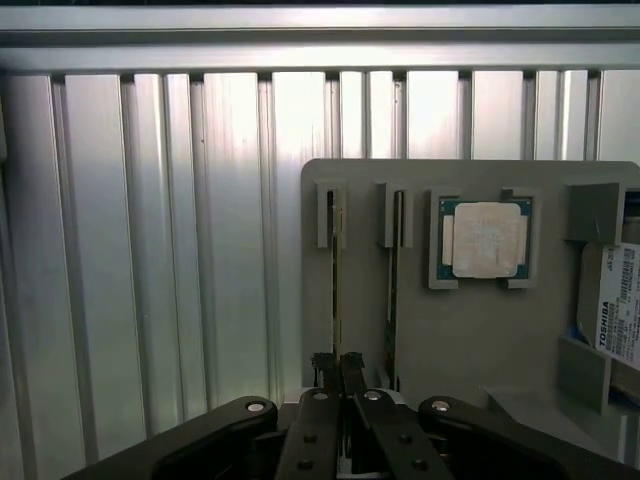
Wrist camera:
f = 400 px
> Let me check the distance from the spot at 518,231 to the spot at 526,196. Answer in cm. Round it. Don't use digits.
Two centimetres.
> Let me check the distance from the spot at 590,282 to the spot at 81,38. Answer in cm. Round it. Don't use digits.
Thirty-three centimetres.
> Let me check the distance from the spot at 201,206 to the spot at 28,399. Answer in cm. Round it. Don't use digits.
Sixteen centimetres.
